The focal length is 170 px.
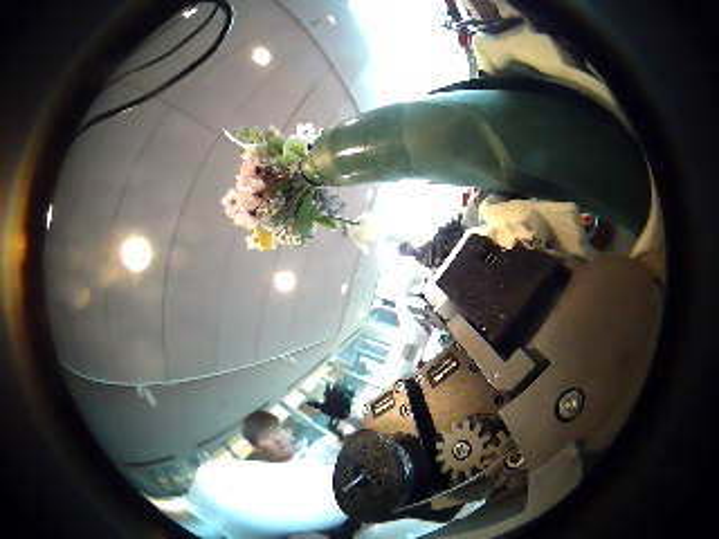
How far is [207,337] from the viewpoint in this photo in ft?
3.938

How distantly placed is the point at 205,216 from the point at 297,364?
8.348ft

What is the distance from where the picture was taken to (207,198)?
3.432 ft

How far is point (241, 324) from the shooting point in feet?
5.114

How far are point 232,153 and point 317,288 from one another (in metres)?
2.172

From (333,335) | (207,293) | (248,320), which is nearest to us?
(207,293)

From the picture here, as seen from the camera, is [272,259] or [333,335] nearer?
[272,259]

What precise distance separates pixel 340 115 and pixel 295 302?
3.168 meters

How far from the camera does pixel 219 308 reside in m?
1.309

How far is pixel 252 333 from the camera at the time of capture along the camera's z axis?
5.583 feet

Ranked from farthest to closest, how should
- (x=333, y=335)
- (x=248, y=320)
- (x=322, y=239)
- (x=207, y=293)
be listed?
(x=333, y=335) > (x=322, y=239) > (x=248, y=320) > (x=207, y=293)

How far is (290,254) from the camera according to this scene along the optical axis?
6.919 ft

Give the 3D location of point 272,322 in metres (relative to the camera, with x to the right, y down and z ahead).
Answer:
(-1.032, 0.723, 1.984)

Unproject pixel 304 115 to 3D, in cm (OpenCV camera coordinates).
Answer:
(-62.0, -188.4, 163.4)

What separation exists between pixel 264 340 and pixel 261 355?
0.229m

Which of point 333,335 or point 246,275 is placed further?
point 333,335

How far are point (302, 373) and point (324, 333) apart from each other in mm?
869

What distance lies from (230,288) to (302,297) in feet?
3.751

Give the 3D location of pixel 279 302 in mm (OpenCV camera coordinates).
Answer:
(-954, 469, 2059)

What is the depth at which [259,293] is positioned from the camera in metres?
1.745

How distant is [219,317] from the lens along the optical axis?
1314 millimetres

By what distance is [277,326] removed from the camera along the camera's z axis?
2.067 meters
